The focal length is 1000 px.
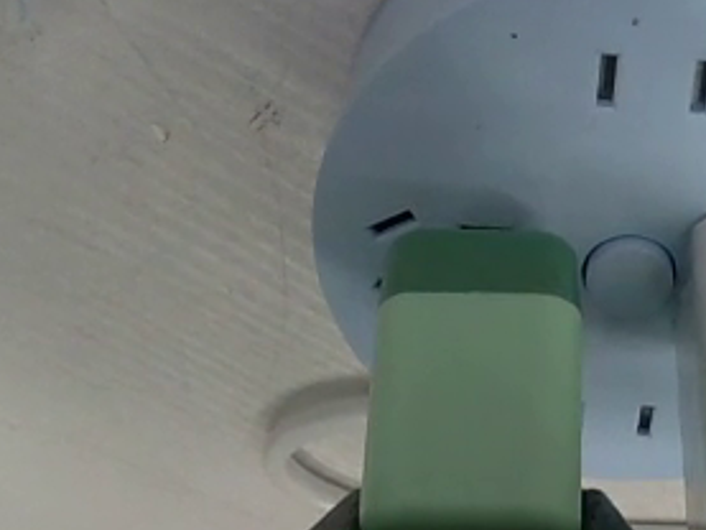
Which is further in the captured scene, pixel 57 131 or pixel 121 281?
pixel 121 281

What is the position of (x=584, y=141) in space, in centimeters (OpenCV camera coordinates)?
(3.2, -1.7, 13.7)

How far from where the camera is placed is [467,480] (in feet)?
0.375

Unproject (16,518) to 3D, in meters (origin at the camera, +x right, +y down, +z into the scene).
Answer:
(-0.089, 0.069, 0.278)

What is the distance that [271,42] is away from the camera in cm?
17.2

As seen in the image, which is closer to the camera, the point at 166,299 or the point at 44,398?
the point at 166,299

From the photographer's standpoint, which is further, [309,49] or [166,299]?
[166,299]

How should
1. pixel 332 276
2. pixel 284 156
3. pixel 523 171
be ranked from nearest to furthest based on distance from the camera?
pixel 523 171 < pixel 332 276 < pixel 284 156

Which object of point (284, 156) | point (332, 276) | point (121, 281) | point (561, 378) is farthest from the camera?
point (121, 281)

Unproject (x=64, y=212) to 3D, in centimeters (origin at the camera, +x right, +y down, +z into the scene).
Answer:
(-5.4, -0.9, 20.5)

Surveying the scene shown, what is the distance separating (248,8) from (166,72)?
20 mm

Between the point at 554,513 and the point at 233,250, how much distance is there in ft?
0.350

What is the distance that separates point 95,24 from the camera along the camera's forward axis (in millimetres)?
177

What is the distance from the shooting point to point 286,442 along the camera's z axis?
0.237 m

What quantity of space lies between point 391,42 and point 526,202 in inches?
1.14

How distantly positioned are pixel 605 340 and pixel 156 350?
107 mm

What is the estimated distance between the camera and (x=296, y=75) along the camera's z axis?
0.175 meters

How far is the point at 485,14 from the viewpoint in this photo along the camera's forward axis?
12.9 centimetres

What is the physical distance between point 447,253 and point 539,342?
0.059 feet

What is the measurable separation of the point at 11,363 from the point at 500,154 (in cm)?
14.1

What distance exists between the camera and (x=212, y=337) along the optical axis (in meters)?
0.219

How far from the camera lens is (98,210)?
20.3 centimetres

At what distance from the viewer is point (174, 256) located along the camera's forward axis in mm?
206
